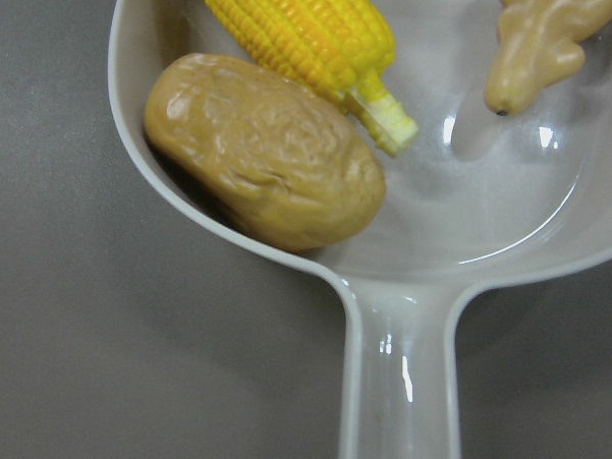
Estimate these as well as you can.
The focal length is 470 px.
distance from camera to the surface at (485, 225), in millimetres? around 209 millimetres
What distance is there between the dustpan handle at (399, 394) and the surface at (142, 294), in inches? around 4.8 inches
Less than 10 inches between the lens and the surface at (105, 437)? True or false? true
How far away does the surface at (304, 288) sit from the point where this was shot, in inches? around 8.1 inches
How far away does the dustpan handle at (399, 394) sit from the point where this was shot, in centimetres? around 13.5 centimetres
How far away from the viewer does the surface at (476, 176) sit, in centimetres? around 21.4 centimetres
